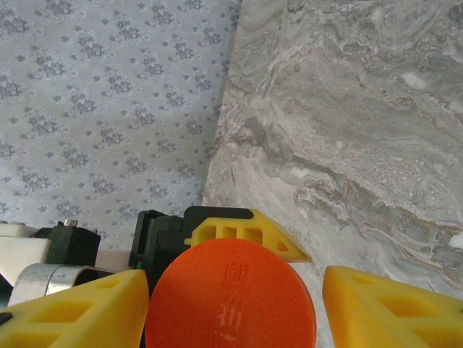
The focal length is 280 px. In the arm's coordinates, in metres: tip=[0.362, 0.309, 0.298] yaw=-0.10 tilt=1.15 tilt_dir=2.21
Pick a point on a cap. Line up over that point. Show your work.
Cap: at (230, 308)
Going straight down, the gripper lands at: (235, 281)
Offset right in the picture ≈ 0.009 m
Offset up in the picture ≈ -0.006 m
Picture right, in the arm's axes = (cos(yaw), sin(yaw)) = (cos(-0.10), sin(-0.10)) = (0.995, -0.100)
Picture up, in the arm's axes = (-sin(yaw), cos(yaw)) = (0.100, 0.995)
Move = offset right * picture right + offset up * picture up = 0.009 * (0.995, -0.100) + (-0.006) * (0.100, 0.995) = (0.008, -0.007) m
Goal = tip + move = (0.362, 0.309) + (0.008, -0.007) = (0.370, 0.302) m
Distance to move = sqrt(0.008^2 + (-0.007)^2) = 0.011 m
Already lined up (within 0.02 m)? 0.011 < 0.02, so yes
